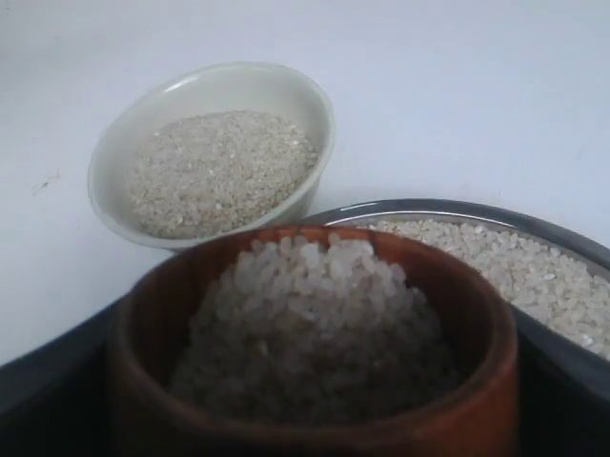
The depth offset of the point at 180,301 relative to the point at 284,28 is -10.6 in.
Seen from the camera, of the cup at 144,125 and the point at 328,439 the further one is the cup at 144,125.
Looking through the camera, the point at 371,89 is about 12.4 in away.
